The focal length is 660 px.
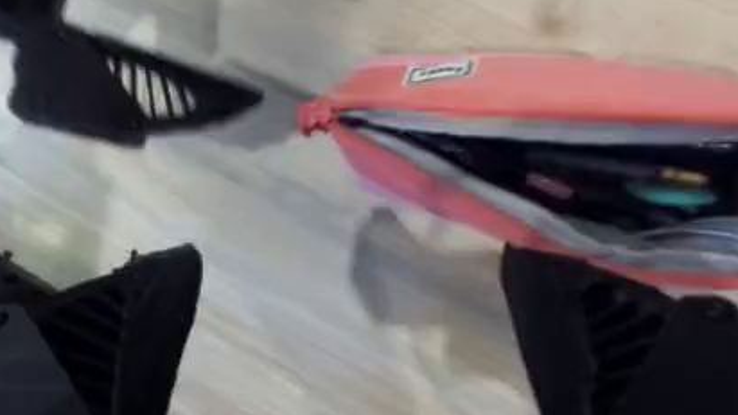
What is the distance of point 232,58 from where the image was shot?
409 millimetres

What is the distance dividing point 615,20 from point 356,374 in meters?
0.250

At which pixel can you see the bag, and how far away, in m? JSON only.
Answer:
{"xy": [575, 94], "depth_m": 0.287}

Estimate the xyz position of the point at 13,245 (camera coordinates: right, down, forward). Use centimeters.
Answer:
(-25.4, 2.7, 46.0)

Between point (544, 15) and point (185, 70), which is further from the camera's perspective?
point (544, 15)

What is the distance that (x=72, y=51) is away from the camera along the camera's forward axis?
10.36 inches

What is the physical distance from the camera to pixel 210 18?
0.410 meters

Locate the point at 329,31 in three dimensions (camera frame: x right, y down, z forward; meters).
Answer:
(-0.024, -0.105, 0.392)

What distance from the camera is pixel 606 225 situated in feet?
1.074

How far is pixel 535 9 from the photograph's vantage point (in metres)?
0.363

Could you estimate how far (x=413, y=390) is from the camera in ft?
1.299

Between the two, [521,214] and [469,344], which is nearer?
[521,214]

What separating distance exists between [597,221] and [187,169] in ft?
0.820

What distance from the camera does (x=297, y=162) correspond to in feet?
1.323

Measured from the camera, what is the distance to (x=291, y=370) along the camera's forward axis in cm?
41.4

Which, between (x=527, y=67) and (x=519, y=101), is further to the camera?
(x=527, y=67)

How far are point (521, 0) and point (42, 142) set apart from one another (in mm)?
327

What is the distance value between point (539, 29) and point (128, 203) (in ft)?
0.918
